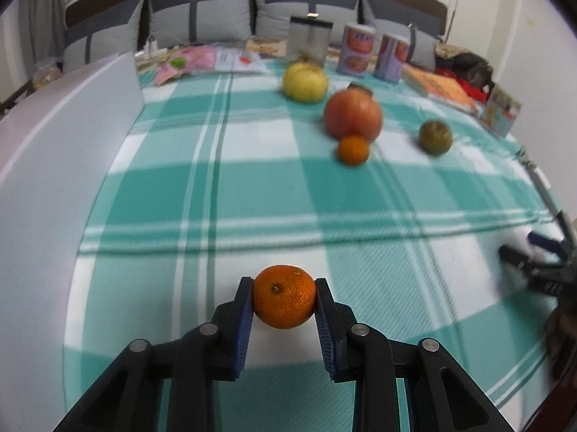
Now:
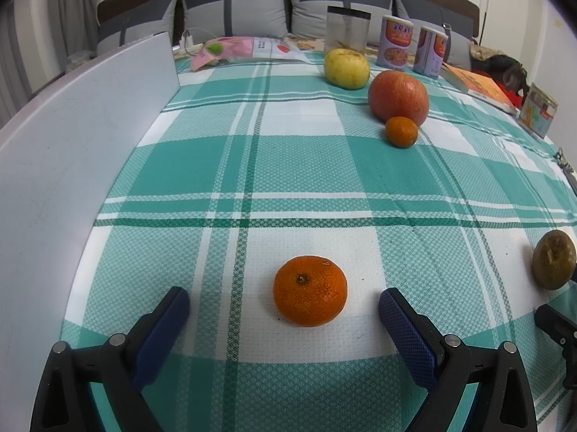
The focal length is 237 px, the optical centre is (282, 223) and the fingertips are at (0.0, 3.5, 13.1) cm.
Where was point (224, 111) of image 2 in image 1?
[187, 133]
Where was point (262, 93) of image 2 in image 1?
[223, 112]
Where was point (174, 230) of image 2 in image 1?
[151, 259]
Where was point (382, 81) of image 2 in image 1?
[336, 102]
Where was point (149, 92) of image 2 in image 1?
[116, 116]
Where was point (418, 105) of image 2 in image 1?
[370, 124]
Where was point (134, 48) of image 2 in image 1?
[104, 71]
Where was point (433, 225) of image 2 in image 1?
[378, 242]
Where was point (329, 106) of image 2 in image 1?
[286, 126]
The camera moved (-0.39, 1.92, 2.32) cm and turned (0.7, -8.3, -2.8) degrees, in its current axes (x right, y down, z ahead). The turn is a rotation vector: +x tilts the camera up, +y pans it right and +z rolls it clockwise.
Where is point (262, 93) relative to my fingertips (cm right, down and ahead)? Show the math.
Match in image 1: (223, 112)
Lens distortion: too large to triangulate
Depth: about 26.1 cm
Right of the camera: about -2.5 cm
Down from the camera: about -16.1 cm
Offset = (right, down, depth) - fingertips = (-2.5, -16.1, 26.1) - (0.0, 3.5, 13.1) = (-2.5, -19.6, 13.0) cm
Between the fingers? no
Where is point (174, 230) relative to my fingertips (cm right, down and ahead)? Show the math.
Match in image 1: (151, 259)
Lens distortion: too large to triangulate
Depth: about 13.9 cm
Right of the camera: about -6.8 cm
Down from the camera: about 0.4 cm
Offset = (right, down, depth) - fingertips = (-6.8, 0.4, 13.9) - (0.0, 3.5, 13.1) = (-6.8, -3.1, 0.8) cm
Between the fingers? no
